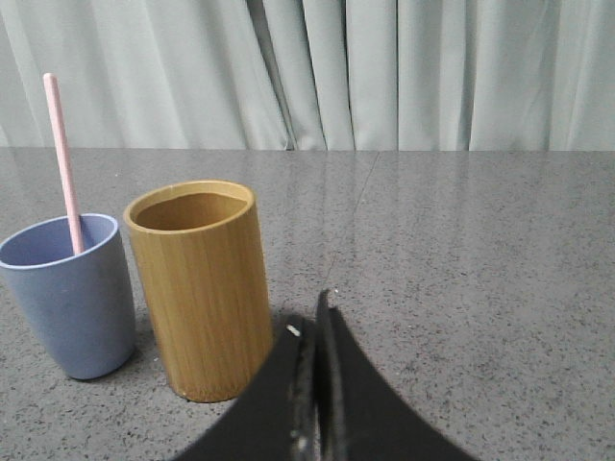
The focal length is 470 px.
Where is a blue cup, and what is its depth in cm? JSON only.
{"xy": [73, 298], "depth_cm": 30.9}
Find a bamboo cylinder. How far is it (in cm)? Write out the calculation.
Pixel: (195, 232)
Edge pixels: (148, 305), (264, 275)
Apparent size = sqrt((264 - 148)**2 + (305 - 275)**2) = 120 px
True size ~ 7.5 cm
Depth = focal length * true size / apparent size = 470 * 7.5 / 120 = 29.4 cm
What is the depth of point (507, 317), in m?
0.377
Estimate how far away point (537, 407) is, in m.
0.298
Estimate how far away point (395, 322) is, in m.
0.382
